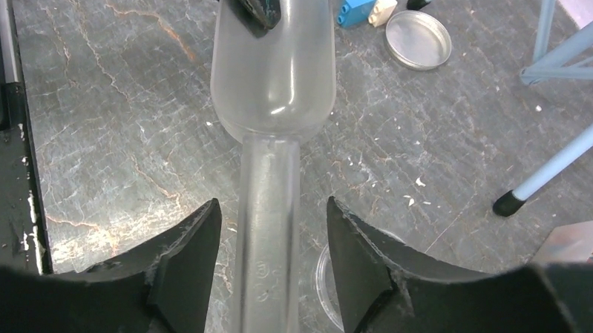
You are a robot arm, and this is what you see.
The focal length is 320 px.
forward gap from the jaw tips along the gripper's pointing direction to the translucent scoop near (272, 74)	5.6 centimetres
